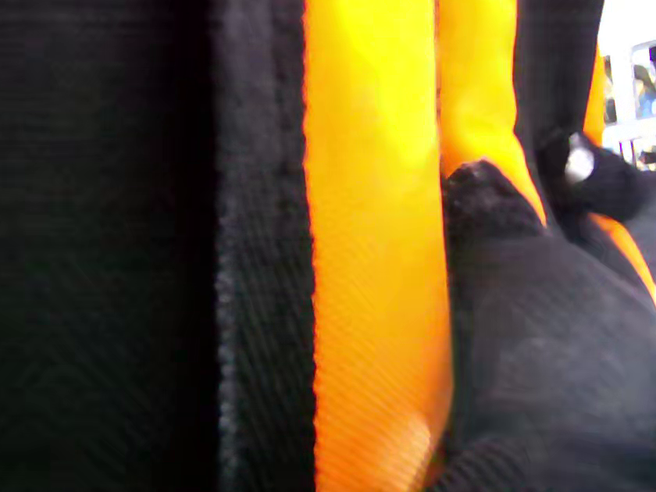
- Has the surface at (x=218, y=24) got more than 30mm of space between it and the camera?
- Yes.
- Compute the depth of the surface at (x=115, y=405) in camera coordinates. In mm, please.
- Roughly 69mm.
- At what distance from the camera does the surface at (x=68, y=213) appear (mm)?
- Roughly 67mm.
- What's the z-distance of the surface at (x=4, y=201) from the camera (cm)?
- Roughly 6.4cm.
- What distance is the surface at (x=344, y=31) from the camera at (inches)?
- Roughly 2.9in.
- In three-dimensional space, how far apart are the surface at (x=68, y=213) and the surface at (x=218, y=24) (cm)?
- Roughly 3.9cm.
